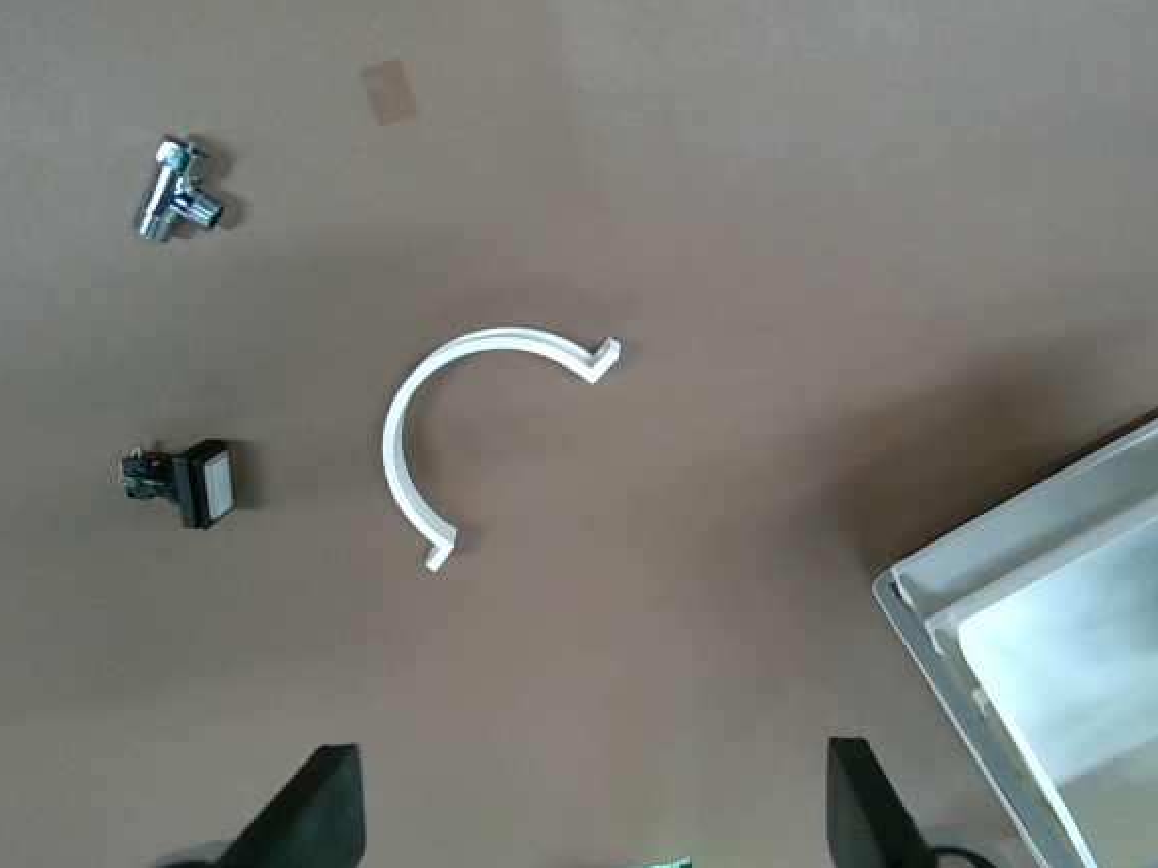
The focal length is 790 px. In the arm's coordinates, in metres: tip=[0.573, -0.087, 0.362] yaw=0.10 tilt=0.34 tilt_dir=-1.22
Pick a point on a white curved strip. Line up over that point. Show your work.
White curved strip: pixel (587, 364)
Spot straight below the gripper: (580, 322)
Gap right in the picture ≈ 0.003 m
Gap up in the picture ≈ -0.021 m
Picture right, in the arm's axes = (cos(yaw), sin(yaw)) = (cos(0.10), sin(0.10)) = (0.995, 0.100)
Picture up, in the arm's axes = (-sin(yaw), cos(yaw)) = (-0.100, 0.995)
Move = gap right × picture right + gap up × picture up = 0.003 × (0.995, 0.100) + (-0.021) × (-0.100, 0.995) = (0.005, -0.021) m
Goal = tip + move = (0.573, -0.087) + (0.005, -0.021) = (0.578, -0.108) m
Distance to move = √(0.005² + (-0.021)²) = 0.022 m
Lined up to begin with (within 0.02 m)? 0.022 ≥ 0.02, so no
